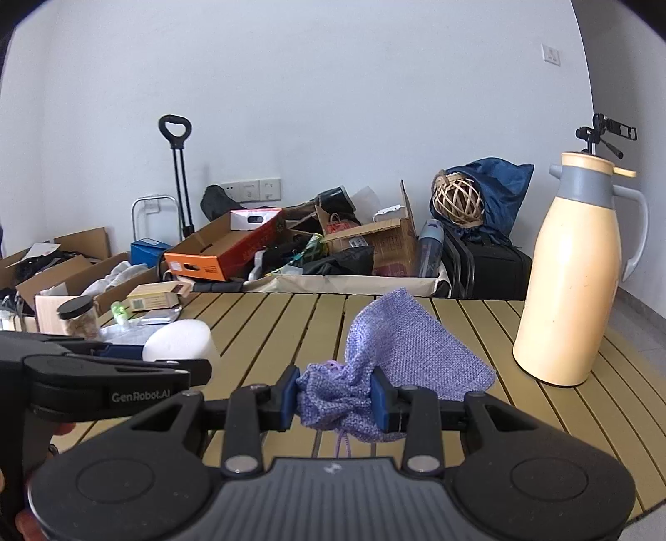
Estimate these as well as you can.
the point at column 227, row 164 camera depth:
45 inches
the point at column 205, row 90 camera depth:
40 inches
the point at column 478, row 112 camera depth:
37 inches
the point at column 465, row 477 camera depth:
2 inches
